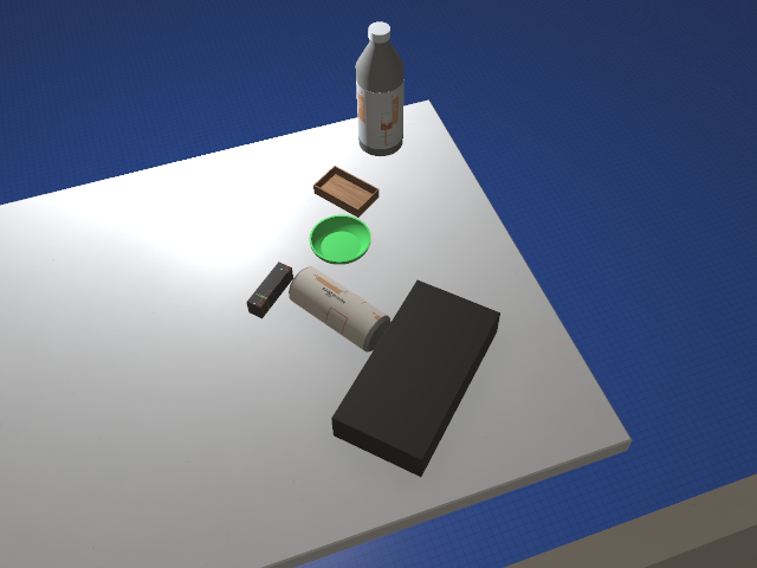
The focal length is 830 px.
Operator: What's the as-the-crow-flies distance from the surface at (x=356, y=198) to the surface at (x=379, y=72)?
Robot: Approx. 18.2cm.
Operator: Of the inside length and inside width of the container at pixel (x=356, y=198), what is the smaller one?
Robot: Approx. 4.7cm.
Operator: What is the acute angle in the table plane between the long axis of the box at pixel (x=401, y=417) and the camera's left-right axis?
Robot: Approx. 62 deg.
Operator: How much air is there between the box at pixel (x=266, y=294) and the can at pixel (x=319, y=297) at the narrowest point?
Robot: Approx. 2.1cm.
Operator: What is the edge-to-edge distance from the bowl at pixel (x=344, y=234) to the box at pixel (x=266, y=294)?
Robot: Approx. 4.0cm.
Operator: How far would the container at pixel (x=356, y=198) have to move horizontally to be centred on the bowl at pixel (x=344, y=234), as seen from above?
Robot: Approx. 10.1cm.
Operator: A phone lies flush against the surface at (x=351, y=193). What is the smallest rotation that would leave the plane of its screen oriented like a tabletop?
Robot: Approx. 0 deg.
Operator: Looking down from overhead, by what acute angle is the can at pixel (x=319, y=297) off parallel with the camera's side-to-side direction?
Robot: Approx. 39 deg.
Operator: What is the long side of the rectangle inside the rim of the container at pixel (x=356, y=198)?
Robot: Approx. 7.9cm.
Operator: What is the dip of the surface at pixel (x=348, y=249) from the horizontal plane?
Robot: Approx. 0 deg.
